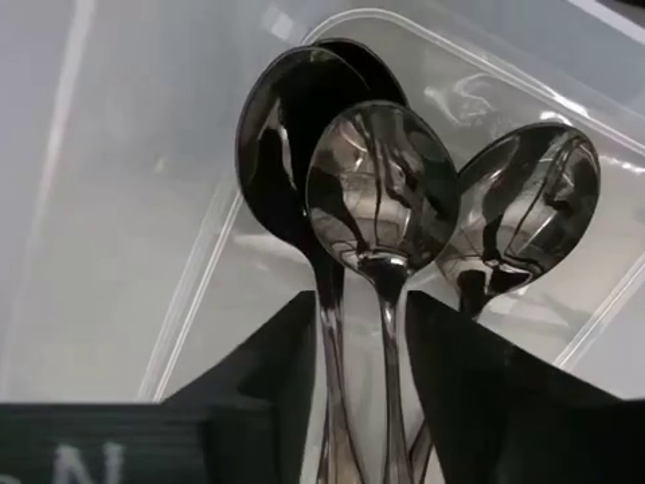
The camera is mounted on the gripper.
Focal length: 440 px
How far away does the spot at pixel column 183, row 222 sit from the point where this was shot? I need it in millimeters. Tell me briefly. 145 mm.
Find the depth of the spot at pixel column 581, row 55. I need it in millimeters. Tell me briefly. Approximately 114 mm.
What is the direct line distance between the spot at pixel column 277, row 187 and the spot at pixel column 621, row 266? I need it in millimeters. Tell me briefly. Estimated: 109 mm.
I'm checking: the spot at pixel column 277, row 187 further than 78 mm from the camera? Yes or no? yes
